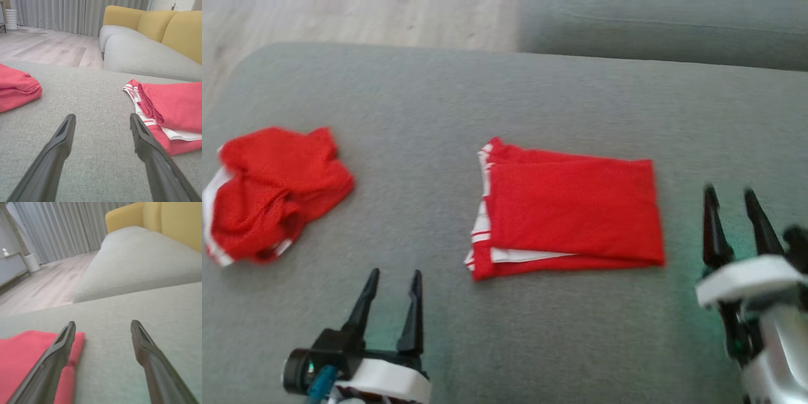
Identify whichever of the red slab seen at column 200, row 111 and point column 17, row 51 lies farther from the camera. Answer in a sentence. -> Between the red slab seen at column 200, row 111 and point column 17, row 51, the one lying at greater depth is point column 17, row 51.
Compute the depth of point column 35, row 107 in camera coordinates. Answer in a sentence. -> From the lens, point column 35, row 107 is about 22.3 cm away.
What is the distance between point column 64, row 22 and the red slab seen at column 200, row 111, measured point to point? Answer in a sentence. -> The segment joining point column 64, row 22 and the red slab seen at column 200, row 111 has a length of 371.9 cm.
